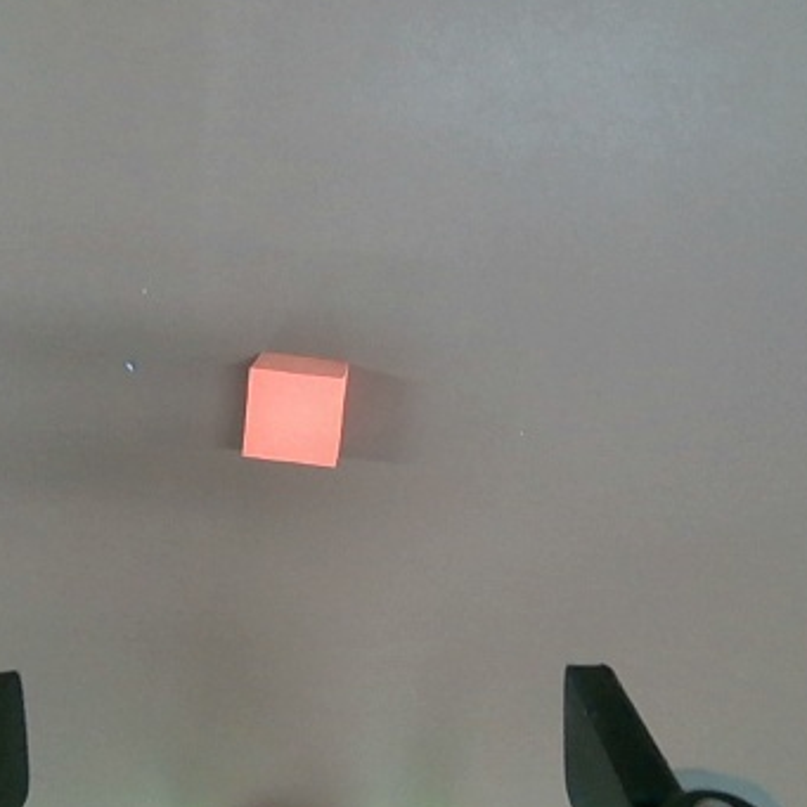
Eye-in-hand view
### would 100 centimeters of forward travel leave the gripper short of the orange cube at column 294, row 405
Return a boolean.
False

### Figure out whether the orange cube at column 294, row 405 lies left or right of the hand.
left

